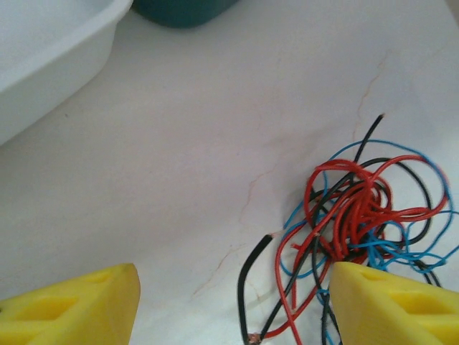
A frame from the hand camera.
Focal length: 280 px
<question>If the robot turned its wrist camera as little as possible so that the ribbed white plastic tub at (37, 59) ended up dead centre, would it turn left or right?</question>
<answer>left</answer>
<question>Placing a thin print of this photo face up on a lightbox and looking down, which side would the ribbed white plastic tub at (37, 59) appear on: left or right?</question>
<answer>left</answer>
